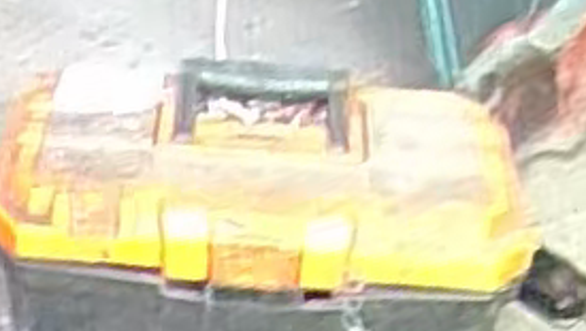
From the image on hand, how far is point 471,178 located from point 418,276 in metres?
0.096

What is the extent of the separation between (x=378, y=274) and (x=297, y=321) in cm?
7.2

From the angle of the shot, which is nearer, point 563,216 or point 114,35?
point 563,216

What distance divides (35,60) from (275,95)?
52.3cm

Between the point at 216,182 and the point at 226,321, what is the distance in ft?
0.337

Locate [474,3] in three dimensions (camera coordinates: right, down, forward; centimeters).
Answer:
(17.6, -15.8, 128.1)

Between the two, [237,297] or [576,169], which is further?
[576,169]

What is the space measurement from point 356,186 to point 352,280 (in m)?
0.072

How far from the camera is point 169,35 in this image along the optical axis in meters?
1.489

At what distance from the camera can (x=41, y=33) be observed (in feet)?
4.851

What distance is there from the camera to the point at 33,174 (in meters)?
0.963

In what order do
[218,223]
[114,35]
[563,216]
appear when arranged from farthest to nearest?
1. [114,35]
2. [563,216]
3. [218,223]

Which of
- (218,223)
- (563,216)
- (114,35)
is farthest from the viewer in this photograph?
(114,35)

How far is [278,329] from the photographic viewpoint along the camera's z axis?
956 mm

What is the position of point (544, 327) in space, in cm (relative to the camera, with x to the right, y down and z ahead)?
(21.6, 13.9, 115.4)

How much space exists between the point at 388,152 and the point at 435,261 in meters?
0.101

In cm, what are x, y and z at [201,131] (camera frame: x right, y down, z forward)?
(-7.1, -2.6, 100.2)

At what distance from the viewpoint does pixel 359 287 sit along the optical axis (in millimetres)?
929

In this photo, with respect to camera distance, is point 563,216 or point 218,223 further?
point 563,216

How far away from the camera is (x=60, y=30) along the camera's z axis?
149.1 centimetres

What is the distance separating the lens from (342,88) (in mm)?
1020

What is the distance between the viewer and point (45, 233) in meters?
0.925

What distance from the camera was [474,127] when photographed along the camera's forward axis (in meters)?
1.016
